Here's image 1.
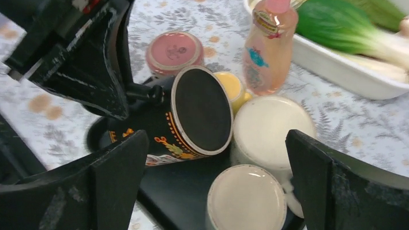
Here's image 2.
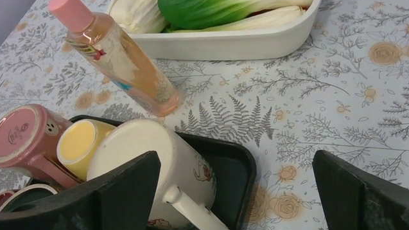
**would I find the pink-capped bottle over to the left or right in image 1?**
Right

